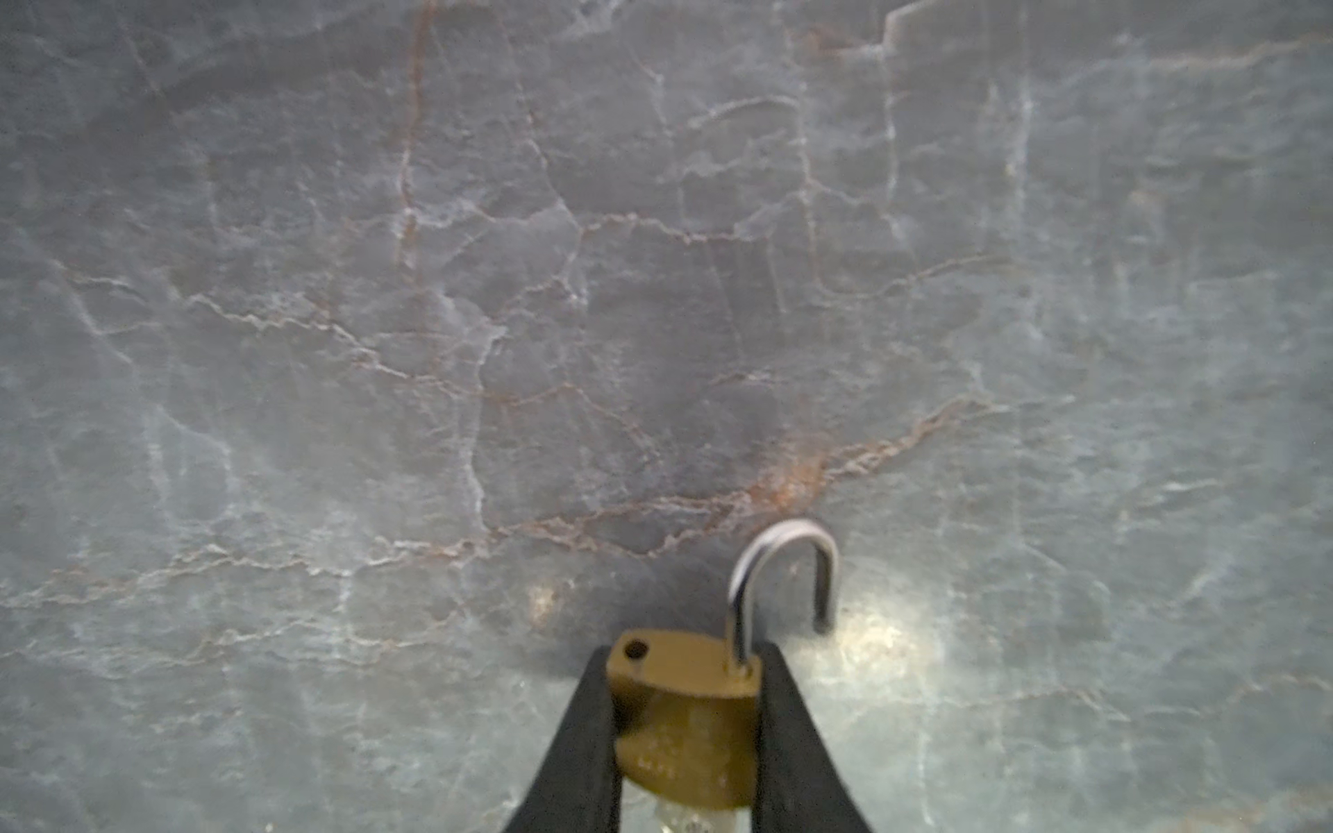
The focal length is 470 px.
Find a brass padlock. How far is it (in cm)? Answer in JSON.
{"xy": [682, 678], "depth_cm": 8.1}
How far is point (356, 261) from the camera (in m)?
0.09
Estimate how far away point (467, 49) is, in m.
0.08
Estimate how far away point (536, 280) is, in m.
0.09
